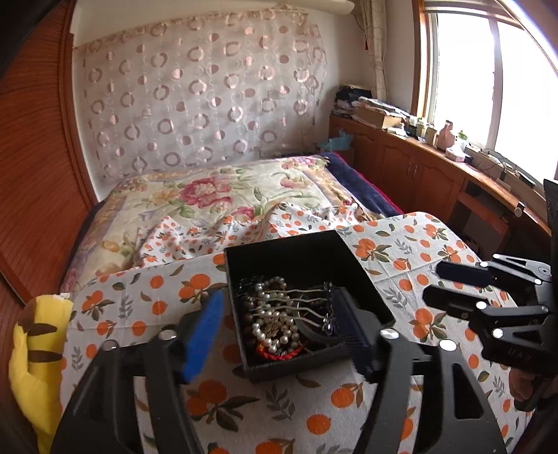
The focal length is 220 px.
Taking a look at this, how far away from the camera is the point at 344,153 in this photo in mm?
1742

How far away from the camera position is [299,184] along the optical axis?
3.481 ft

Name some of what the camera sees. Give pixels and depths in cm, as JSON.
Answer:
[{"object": "orange-print cloth", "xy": [401, 251], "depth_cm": 29.5}]

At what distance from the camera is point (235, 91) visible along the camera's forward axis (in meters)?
1.540

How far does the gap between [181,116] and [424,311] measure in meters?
2.017

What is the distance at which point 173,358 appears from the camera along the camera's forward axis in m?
0.062

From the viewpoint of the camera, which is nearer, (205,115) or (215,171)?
(215,171)

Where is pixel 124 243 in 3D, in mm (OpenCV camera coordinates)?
(-580, 20, 658)

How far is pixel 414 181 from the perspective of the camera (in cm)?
124.7

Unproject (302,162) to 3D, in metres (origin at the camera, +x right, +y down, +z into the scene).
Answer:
(0.151, -0.477, 1.301)

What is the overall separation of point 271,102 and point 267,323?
6.595ft

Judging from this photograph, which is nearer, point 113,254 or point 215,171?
point 113,254

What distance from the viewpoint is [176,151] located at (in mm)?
1690

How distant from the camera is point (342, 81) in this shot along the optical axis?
1715mm

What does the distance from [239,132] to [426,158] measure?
1.581m

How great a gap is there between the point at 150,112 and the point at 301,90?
54.80 inches

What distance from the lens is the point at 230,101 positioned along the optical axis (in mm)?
1585

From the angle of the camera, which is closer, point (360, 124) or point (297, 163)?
point (297, 163)
